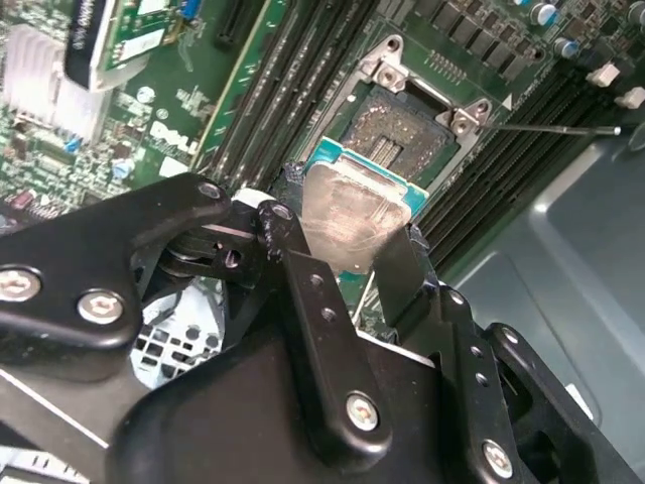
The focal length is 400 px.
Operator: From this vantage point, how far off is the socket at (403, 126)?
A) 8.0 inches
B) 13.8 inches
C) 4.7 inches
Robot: A
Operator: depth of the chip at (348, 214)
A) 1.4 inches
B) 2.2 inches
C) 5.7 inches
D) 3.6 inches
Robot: C
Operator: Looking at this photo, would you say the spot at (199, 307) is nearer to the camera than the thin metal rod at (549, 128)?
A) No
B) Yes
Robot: A
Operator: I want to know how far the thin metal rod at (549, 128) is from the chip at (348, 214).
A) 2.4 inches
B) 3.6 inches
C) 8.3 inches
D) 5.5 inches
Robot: B
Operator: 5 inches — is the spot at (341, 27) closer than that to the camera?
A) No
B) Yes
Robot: A
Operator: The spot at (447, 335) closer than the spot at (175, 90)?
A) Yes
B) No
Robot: A
